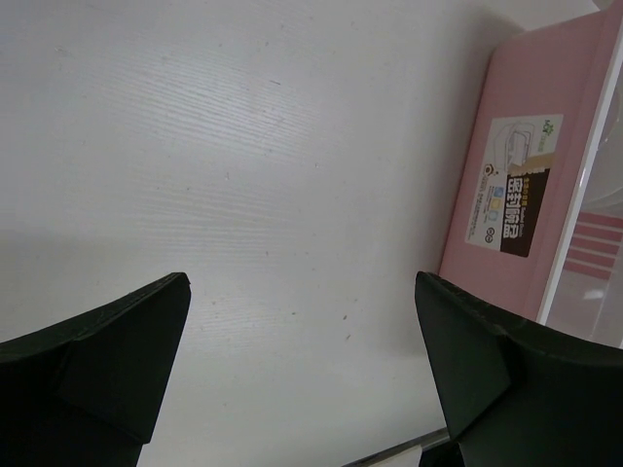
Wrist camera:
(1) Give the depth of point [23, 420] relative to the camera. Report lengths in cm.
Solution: Somewhere near 6.7 cm.
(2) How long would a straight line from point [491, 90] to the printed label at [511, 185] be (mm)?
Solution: It comes to 123 mm.
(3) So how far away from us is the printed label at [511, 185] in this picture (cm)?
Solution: Roughly 41.5 cm from the viewpoint.
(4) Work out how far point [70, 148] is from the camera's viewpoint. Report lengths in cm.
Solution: That's 24.4 cm.
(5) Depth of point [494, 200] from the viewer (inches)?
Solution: Estimated at 16.9 in.
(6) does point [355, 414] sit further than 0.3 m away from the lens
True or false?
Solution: True
